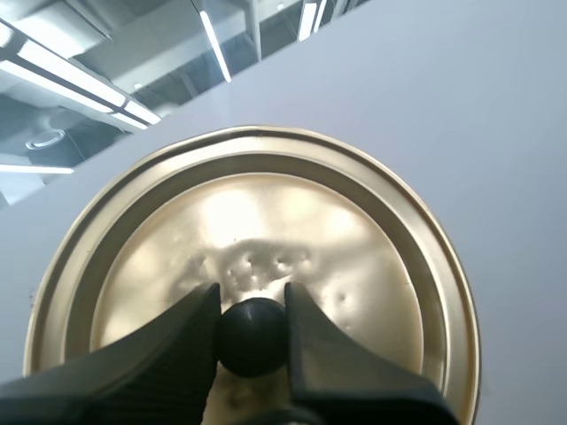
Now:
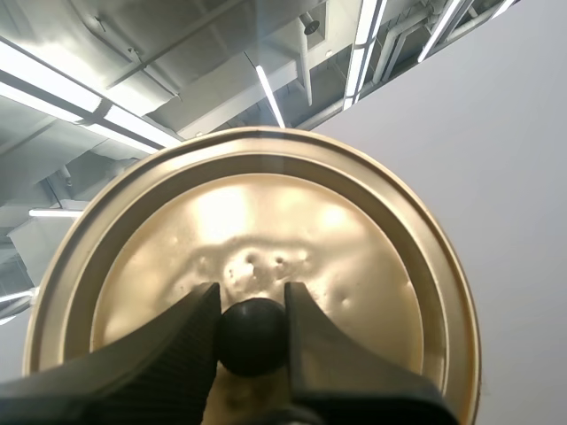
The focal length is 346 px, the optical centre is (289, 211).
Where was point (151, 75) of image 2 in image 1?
[76, 10]
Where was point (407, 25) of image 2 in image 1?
out of view
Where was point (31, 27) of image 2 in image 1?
out of view
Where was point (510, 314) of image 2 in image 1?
hidden
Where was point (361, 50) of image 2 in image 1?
[313, 5]
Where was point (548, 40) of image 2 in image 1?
[488, 0]
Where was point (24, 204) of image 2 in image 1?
out of view
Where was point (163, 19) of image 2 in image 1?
out of view
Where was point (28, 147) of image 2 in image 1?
out of view
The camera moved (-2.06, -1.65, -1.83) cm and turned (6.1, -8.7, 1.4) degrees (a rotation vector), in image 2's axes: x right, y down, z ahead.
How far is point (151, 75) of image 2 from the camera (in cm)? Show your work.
Match in image 1: (76, 10)
Lens distortion: small
Corrected for the turn = (76, 10) rotated by (-6.1, 8.7, -1.4) degrees = (147, 73)
Parallax in x = 147 − 151 = -4 px, too small to triangulate
Depth ≈ 249.5 cm
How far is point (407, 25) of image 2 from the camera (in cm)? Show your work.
Match in image 1: out of view, so can't triangulate
Depth ≈ 322.9 cm
